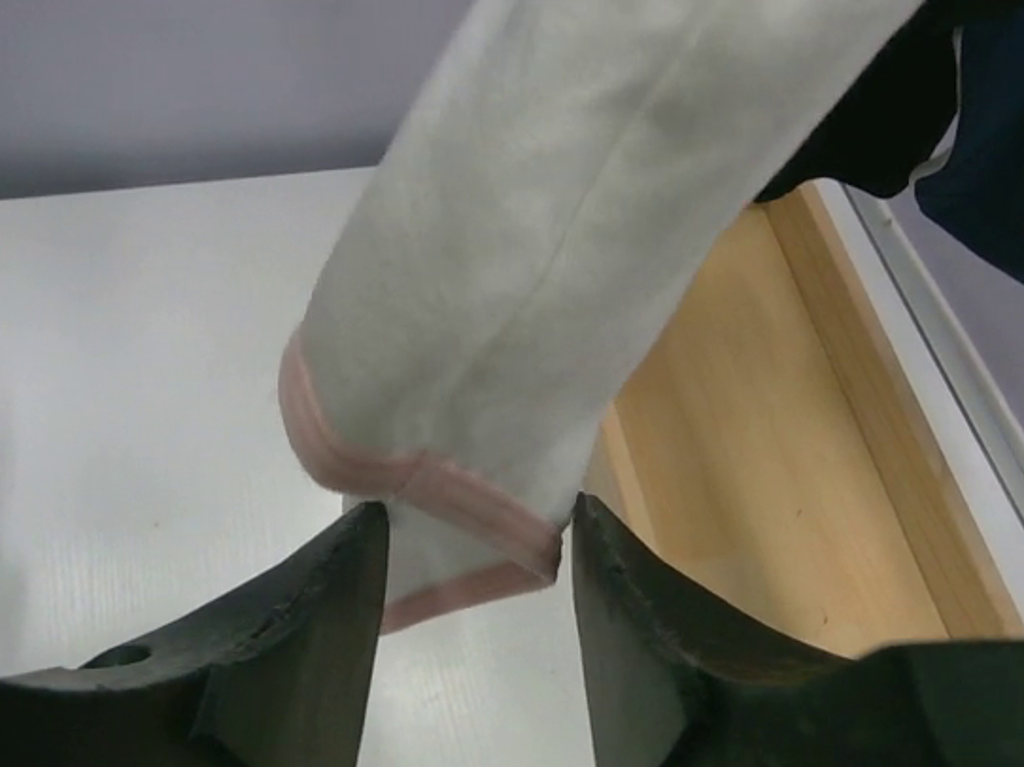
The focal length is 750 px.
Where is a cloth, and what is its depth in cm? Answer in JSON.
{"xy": [611, 101], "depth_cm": 11.8}
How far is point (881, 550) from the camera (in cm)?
51.6
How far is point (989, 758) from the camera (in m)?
0.031
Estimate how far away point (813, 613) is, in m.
0.489
